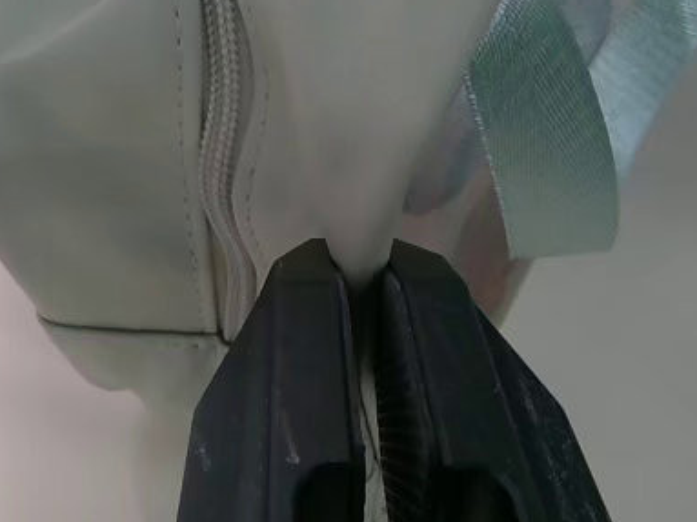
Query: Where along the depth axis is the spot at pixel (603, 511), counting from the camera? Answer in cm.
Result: Approximately 6.4 cm.
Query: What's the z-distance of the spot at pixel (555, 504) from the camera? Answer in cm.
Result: The depth is 6.3 cm.
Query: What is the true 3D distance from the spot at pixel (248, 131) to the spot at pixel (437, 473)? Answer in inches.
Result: I get 2.2 in.
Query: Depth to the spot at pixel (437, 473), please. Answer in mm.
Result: Estimated at 64 mm.
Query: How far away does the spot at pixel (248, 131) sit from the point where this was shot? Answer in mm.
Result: I'd estimate 101 mm.
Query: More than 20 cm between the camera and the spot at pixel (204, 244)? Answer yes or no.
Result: no
